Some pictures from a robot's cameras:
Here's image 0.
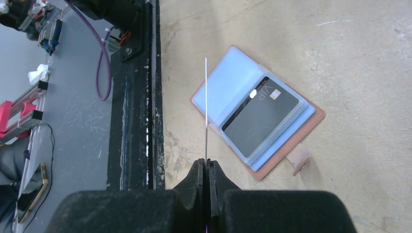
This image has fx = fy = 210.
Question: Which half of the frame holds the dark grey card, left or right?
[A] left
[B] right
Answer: [B] right

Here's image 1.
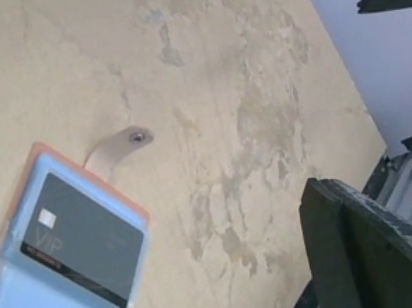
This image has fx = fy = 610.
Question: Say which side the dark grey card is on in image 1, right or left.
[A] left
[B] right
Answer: [A] left

